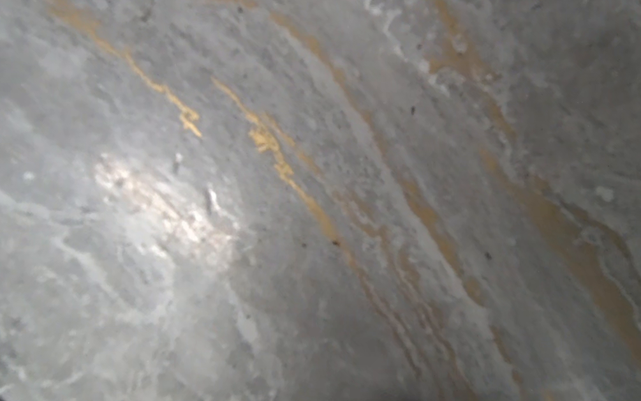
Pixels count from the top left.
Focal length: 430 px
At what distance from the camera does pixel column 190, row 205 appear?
The camera is separated from pixel column 190, row 205 by 93 millimetres.
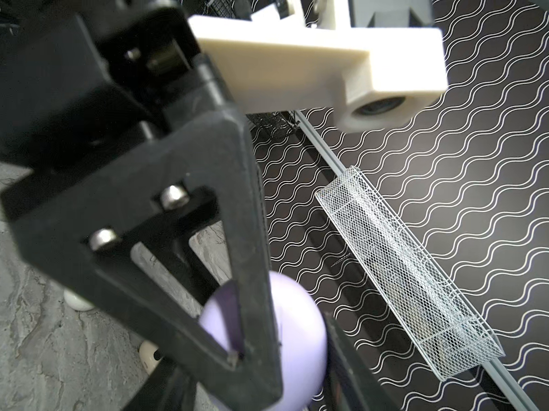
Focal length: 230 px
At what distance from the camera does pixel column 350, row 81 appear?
The camera is separated from pixel column 350, row 81 by 83 millimetres.
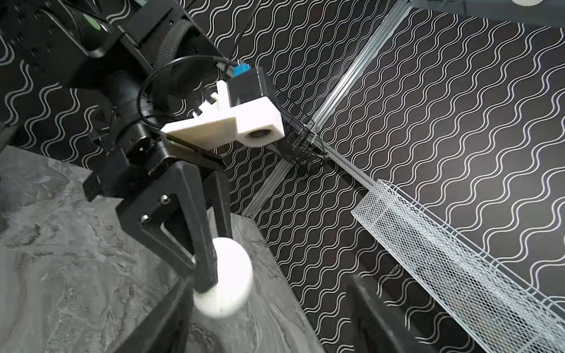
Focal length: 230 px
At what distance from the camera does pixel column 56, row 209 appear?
The camera is separated from pixel column 56, row 209 by 410 millimetres.
